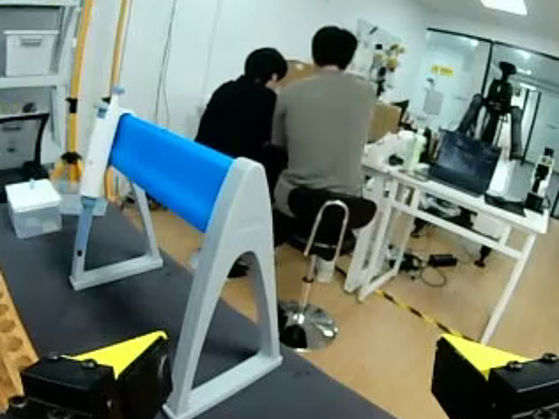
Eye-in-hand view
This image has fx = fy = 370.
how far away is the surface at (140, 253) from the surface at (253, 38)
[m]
2.87 m.
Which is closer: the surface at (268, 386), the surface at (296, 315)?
The surface at (268, 386).
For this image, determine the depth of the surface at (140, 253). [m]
0.64 m.
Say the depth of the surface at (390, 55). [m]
4.60 m.
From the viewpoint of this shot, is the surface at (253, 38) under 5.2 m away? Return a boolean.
True
